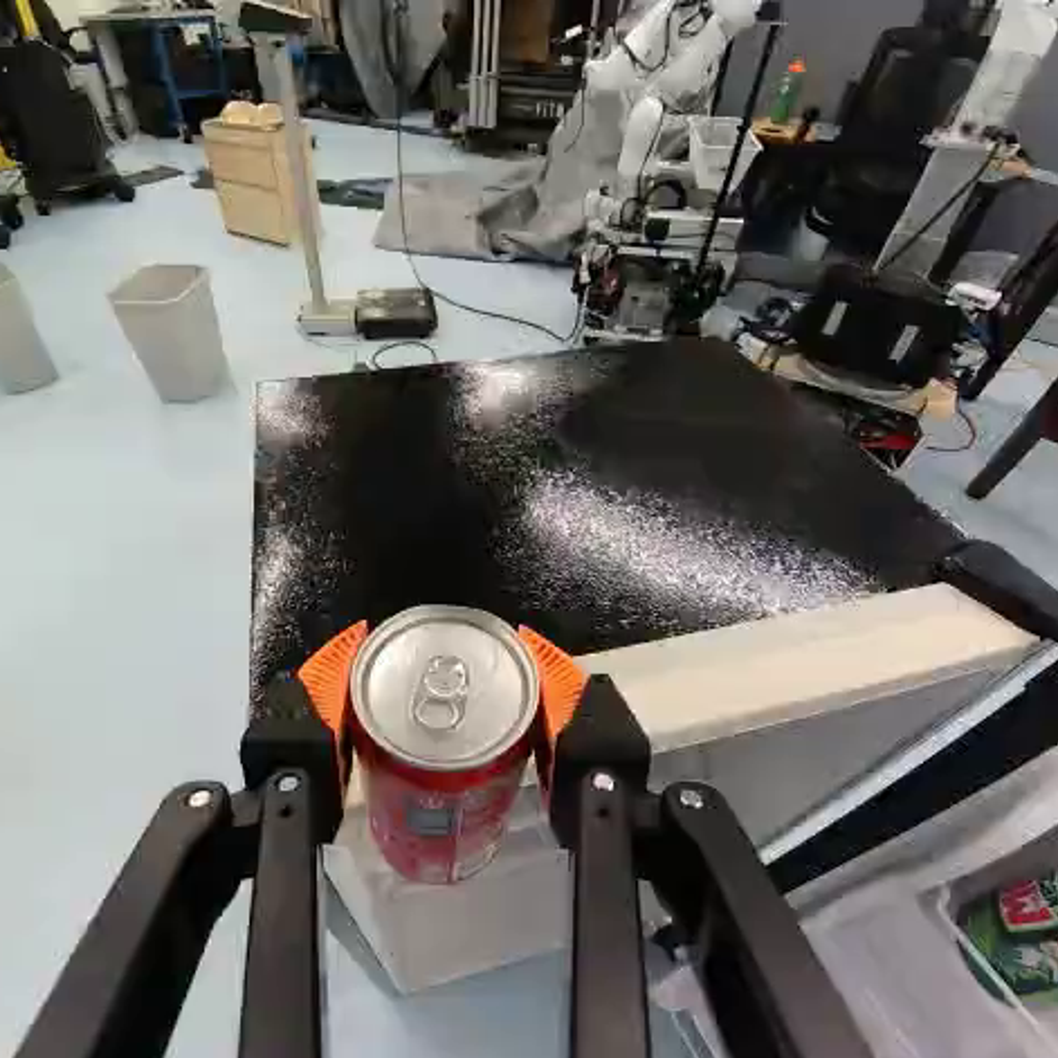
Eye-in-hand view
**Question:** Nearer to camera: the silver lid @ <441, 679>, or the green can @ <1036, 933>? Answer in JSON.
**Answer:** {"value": "silver lid"}

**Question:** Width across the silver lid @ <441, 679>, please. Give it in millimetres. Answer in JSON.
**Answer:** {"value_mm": 56}

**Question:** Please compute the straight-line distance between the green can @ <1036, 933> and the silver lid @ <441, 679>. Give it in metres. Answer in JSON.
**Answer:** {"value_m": 0.39}

